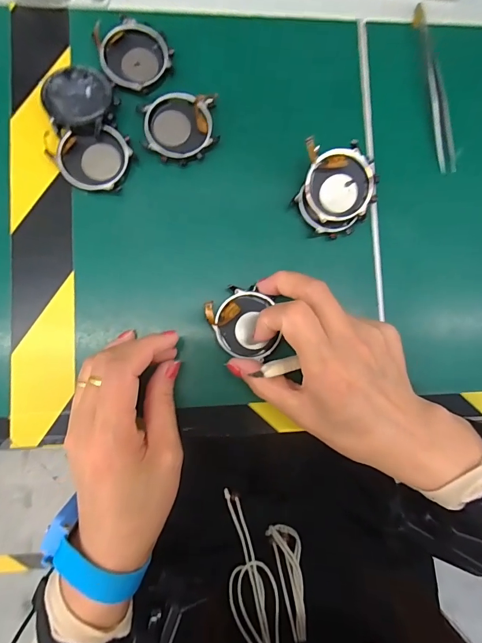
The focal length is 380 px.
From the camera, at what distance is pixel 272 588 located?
324 mm

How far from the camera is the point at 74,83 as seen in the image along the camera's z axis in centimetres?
24.7

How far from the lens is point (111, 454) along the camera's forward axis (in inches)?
7.37

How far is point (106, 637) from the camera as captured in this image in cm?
21.7

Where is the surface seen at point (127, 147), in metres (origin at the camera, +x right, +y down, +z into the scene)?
(-0.076, -0.116, 0.254)

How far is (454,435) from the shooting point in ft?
0.75

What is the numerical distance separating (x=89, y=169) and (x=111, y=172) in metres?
0.01

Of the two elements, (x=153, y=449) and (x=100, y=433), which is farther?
(x=153, y=449)

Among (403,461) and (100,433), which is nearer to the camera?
(100,433)

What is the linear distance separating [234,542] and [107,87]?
387 millimetres

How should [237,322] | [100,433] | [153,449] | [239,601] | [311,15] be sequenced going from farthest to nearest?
[239,601] → [311,15] → [237,322] → [153,449] → [100,433]

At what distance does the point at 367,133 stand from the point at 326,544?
1.184 feet

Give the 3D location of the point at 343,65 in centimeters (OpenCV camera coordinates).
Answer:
(7.7, -19.2, 28.3)

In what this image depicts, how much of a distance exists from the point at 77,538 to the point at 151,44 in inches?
12.65

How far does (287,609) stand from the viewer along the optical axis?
31.5 cm

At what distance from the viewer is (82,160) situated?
0.836 feet

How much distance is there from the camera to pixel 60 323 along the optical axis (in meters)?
0.25

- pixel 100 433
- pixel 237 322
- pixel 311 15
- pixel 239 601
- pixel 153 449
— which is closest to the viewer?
pixel 100 433

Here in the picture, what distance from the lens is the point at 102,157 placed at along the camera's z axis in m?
0.26

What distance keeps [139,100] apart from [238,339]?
0.579ft

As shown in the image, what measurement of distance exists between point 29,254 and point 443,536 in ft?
1.06

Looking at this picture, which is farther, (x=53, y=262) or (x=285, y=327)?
(x=53, y=262)

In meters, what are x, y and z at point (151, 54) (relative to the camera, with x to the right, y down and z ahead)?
(-0.063, -0.188, 0.267)
